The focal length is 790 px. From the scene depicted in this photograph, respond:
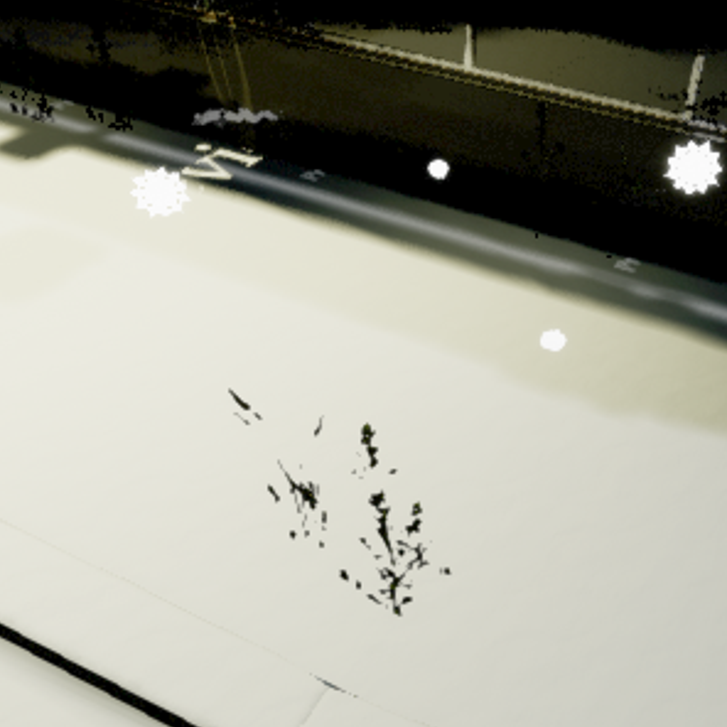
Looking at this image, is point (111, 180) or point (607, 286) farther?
point (111, 180)

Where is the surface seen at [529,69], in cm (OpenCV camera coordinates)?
(110, -187, 518)

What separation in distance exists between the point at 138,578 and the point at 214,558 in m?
0.31

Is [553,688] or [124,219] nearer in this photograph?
[553,688]

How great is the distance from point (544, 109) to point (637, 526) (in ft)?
9.22

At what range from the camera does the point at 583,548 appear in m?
3.38

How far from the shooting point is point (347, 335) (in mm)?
4777

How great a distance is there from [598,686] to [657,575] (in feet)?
2.04

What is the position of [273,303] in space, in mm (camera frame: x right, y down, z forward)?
(-501, -347, 5078)

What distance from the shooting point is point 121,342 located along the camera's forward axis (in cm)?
486

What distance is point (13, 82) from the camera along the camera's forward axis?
8013 mm

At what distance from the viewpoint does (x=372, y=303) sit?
5.03 m

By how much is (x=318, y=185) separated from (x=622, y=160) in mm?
2359

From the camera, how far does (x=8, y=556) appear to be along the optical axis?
3.64 meters

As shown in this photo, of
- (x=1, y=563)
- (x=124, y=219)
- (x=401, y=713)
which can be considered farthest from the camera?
(x=124, y=219)

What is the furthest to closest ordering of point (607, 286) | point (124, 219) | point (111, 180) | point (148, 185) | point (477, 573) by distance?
point (111, 180)
point (124, 219)
point (607, 286)
point (477, 573)
point (148, 185)

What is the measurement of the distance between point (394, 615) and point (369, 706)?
0.43 m

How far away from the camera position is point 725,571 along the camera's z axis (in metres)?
3.20

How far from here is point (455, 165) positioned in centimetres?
575

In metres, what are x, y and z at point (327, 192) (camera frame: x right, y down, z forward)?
(-0.21, -1.24, 6.19)

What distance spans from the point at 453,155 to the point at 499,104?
21.7 inches

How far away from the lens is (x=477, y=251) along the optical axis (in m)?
5.44

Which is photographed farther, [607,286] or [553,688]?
[607,286]
